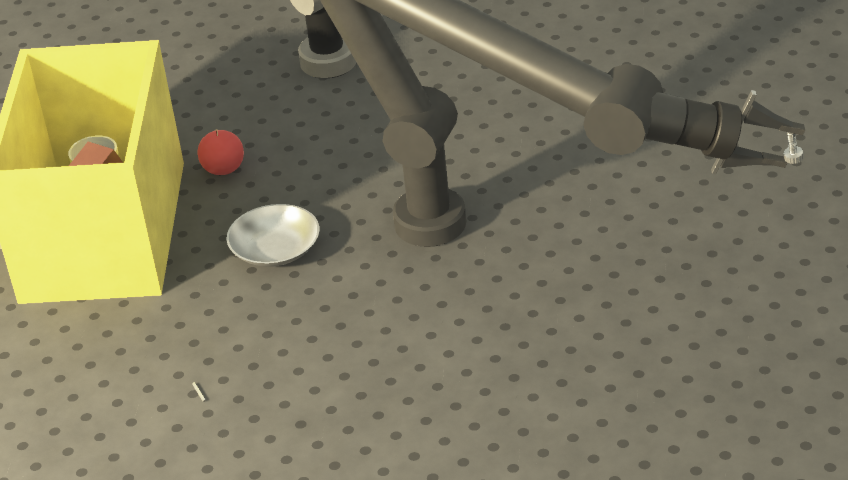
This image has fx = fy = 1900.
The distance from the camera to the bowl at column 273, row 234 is 2.7 m.
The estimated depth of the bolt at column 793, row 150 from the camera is 2.4 m.
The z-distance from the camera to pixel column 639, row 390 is 2.4 m.
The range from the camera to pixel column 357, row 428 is 2.4 m.
